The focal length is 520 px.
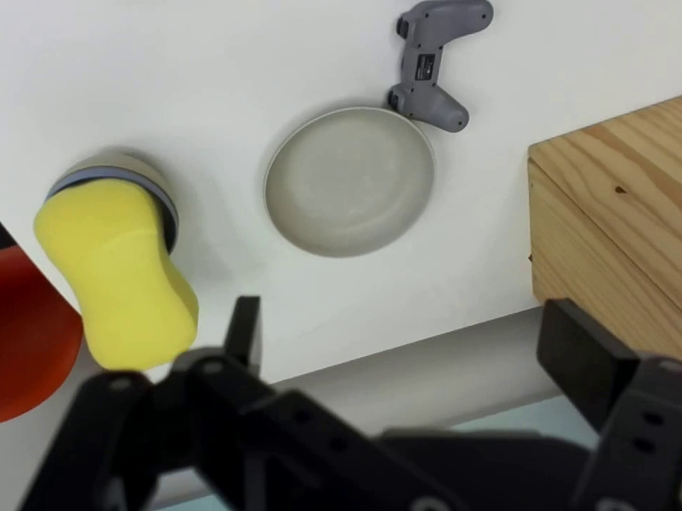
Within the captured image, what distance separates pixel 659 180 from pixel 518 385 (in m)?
0.461

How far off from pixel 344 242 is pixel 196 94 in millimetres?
286

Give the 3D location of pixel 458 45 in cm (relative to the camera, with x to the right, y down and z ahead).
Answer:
(13.9, -25.1, 63.4)

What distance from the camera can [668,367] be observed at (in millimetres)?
120

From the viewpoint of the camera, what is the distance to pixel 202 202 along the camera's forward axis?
69.9cm

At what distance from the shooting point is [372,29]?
0.600m

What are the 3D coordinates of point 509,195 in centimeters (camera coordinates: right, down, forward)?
(25.1, -9.0, 80.1)

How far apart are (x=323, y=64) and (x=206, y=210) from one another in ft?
0.821

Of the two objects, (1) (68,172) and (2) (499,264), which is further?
(2) (499,264)

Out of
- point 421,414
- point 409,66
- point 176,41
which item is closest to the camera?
point 176,41

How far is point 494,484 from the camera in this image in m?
0.086

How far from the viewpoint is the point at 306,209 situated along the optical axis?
726mm

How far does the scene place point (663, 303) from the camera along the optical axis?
0.588m

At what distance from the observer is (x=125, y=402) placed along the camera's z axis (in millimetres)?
99

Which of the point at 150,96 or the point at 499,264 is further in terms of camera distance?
the point at 499,264

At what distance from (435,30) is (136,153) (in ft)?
1.251

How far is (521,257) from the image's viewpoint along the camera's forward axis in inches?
35.16

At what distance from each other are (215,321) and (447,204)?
1.359 ft

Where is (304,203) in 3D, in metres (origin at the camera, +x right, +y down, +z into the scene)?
(-0.051, -0.072, 0.720)

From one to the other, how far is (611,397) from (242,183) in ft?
2.001

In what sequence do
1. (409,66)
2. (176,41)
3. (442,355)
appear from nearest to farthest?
(176,41)
(409,66)
(442,355)

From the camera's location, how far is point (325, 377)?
102.5 cm

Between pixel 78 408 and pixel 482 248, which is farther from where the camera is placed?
pixel 482 248
